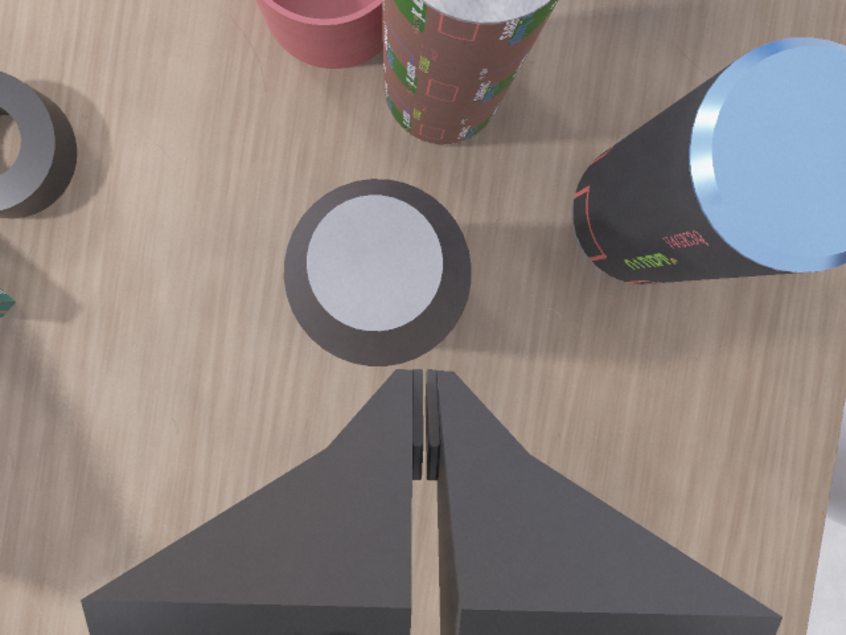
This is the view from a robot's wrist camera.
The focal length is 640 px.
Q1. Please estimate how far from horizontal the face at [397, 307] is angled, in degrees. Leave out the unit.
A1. 0

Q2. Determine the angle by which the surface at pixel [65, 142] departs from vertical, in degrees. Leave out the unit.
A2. 0

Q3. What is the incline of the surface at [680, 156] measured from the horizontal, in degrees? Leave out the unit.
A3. 90

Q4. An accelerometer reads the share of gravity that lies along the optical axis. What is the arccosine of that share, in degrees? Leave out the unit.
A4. 3

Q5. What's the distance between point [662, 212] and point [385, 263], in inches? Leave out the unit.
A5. 4

